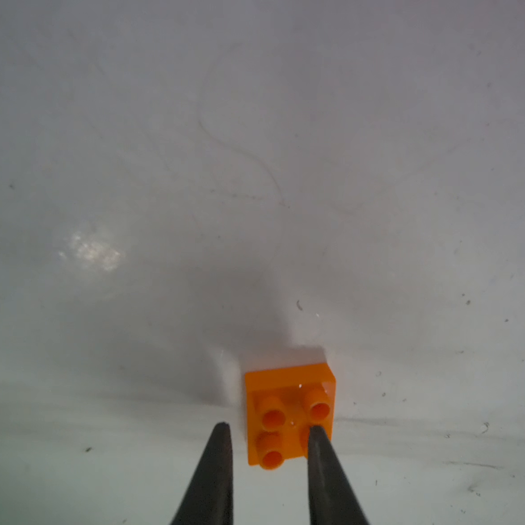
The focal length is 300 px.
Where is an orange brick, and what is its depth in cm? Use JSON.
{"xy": [291, 395], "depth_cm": 10.1}
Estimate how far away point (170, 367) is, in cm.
9.8
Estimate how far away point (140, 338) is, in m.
0.09
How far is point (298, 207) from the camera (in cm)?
8.9
